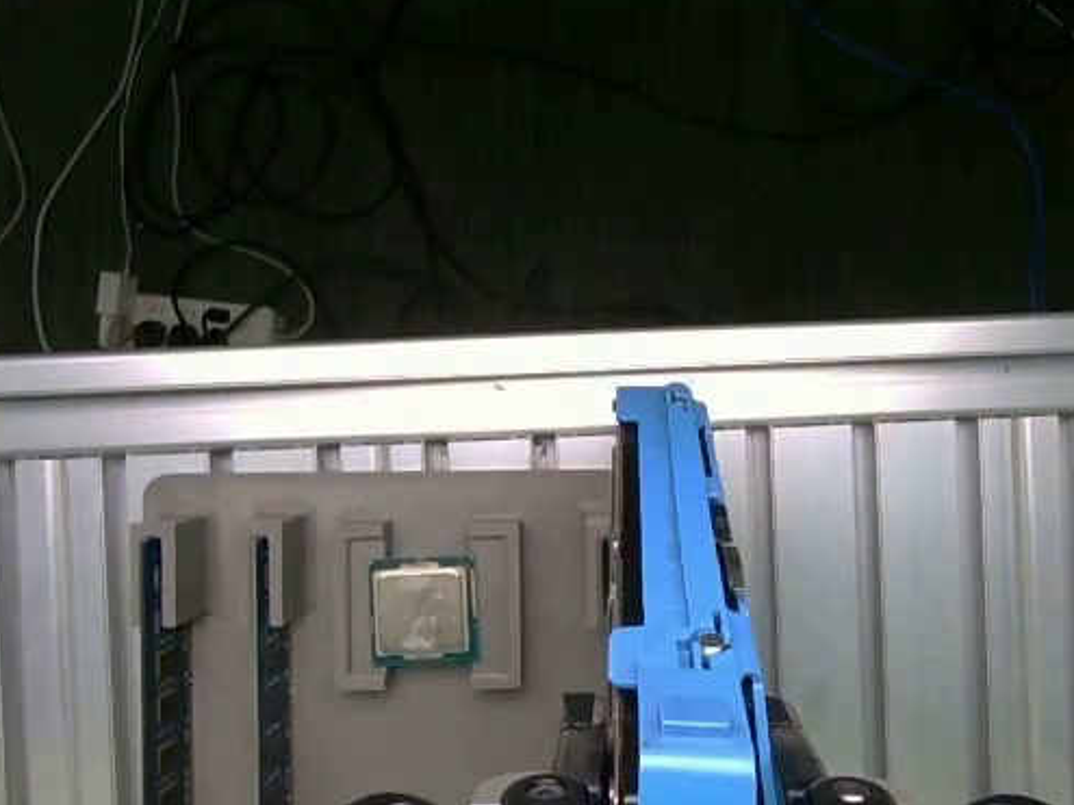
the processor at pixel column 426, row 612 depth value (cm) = 29.9
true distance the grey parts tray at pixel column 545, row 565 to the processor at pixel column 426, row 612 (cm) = 4.5
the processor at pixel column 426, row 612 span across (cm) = 3.6
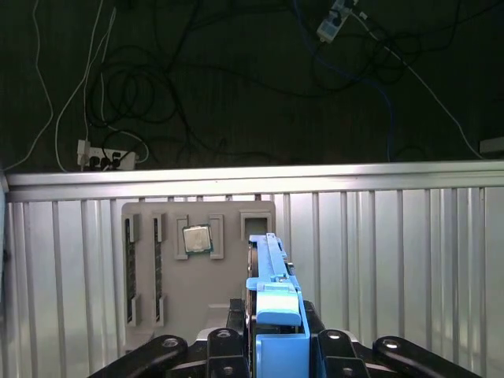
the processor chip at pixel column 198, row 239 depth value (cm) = 41.1
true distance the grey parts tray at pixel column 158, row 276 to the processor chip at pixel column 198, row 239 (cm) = 7.2
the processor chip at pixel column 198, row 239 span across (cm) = 3.6
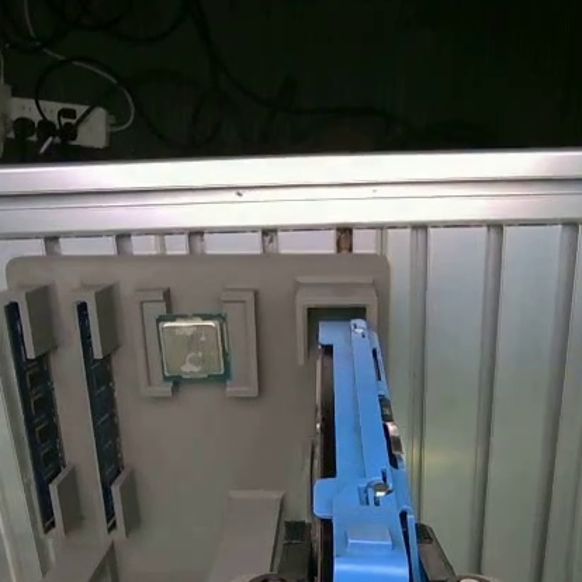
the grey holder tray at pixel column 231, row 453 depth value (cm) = 32.6
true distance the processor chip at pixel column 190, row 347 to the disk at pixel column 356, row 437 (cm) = 15.7
